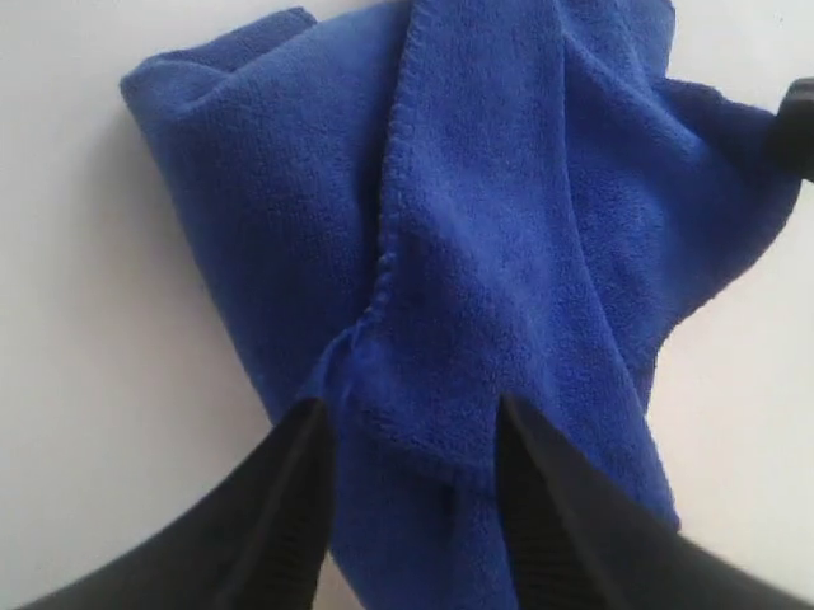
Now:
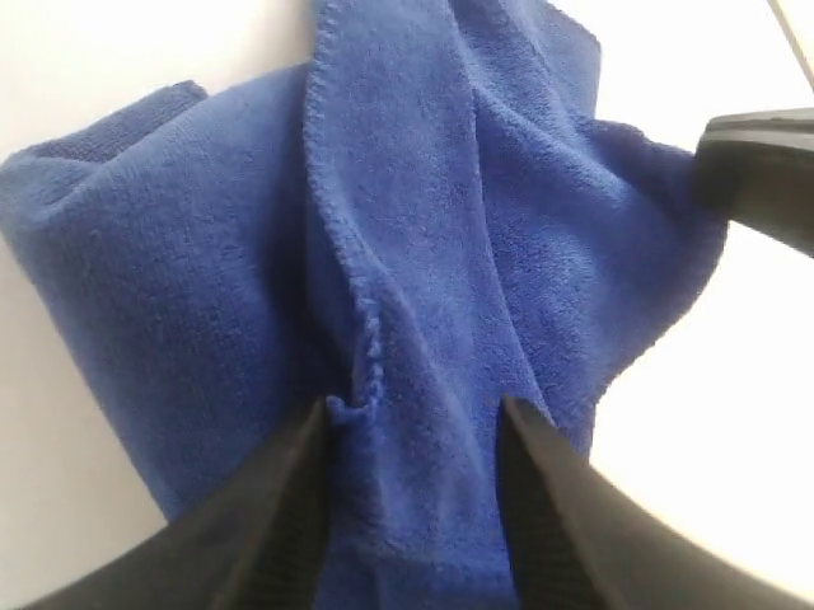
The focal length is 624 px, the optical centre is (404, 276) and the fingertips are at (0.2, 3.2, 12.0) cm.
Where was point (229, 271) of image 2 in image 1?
[339, 180]
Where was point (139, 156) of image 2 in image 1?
[268, 65]
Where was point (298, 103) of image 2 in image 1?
[402, 31]
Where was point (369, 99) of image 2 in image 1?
[468, 32]
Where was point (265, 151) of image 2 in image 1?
[372, 75]
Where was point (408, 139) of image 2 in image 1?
[501, 73]
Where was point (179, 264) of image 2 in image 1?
[300, 167]
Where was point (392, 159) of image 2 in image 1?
[484, 91]
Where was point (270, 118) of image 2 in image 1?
[377, 44]
